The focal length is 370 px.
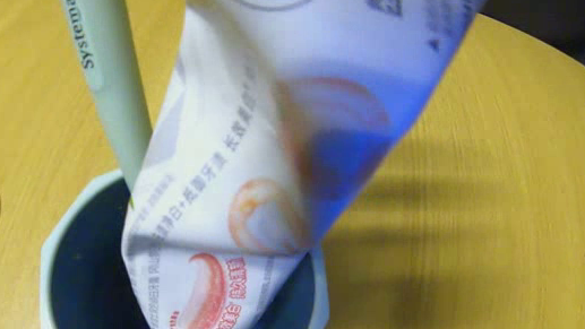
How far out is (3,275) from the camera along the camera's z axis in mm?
176

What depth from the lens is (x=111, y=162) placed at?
23.4 cm

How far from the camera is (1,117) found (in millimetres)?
249

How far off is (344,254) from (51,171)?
217mm

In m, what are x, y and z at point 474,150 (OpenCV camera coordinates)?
(0.155, -0.020, 0.278)

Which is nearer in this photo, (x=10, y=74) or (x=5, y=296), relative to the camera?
(x=5, y=296)

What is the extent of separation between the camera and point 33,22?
33.4 cm

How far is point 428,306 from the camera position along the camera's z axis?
0.670 ft

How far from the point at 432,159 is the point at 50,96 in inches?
12.66

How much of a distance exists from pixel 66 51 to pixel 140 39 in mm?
79

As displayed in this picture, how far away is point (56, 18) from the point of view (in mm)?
336

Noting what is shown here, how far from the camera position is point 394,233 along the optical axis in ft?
0.749

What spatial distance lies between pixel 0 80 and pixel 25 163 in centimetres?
14.2

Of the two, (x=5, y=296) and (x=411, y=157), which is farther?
(x=411, y=157)

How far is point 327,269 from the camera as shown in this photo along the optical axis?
0.686 feet

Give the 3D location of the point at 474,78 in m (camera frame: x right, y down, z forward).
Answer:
(0.193, -0.107, 0.333)

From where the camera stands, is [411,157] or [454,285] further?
[411,157]

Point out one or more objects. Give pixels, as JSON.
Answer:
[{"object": "cup", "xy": [71, 288]}]
